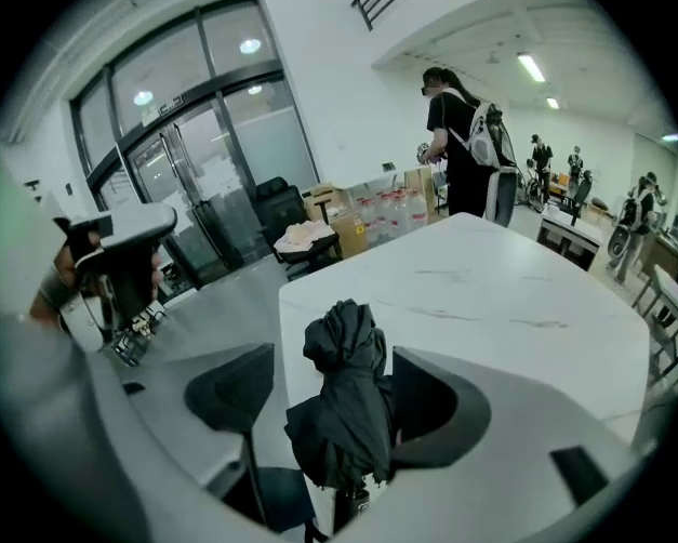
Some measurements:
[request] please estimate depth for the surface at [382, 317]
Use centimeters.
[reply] 28.4 centimeters
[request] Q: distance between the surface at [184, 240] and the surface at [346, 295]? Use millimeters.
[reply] 2850 millimeters
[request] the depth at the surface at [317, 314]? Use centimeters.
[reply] 32.6 centimeters
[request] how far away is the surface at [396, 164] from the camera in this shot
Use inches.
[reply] 85.6 inches
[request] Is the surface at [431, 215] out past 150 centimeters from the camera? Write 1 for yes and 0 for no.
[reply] 1
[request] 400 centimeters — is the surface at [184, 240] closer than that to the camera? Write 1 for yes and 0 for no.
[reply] 1
